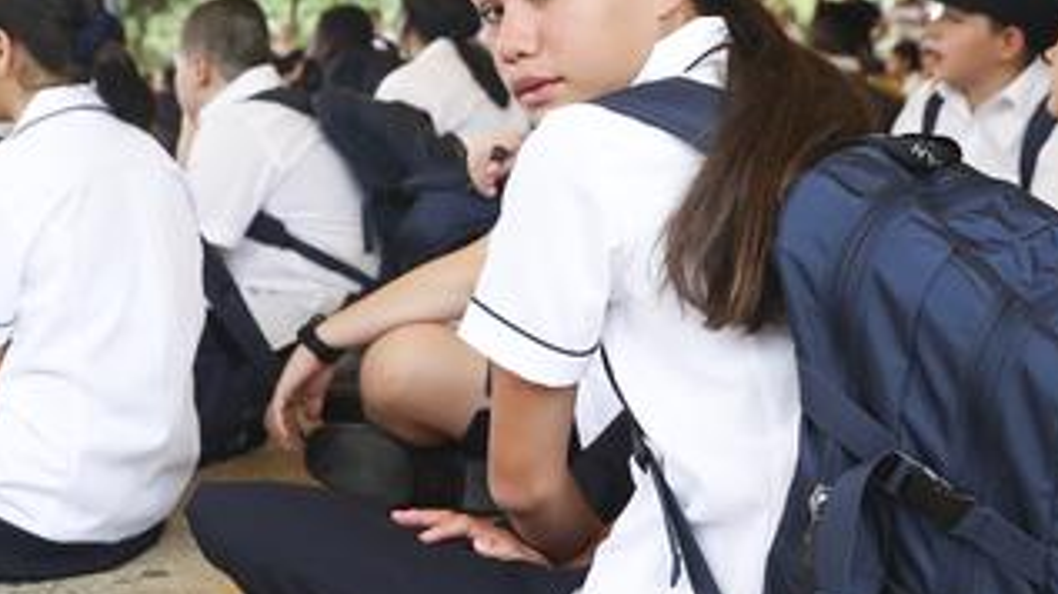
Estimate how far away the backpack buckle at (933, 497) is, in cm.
150.0
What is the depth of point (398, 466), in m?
2.938
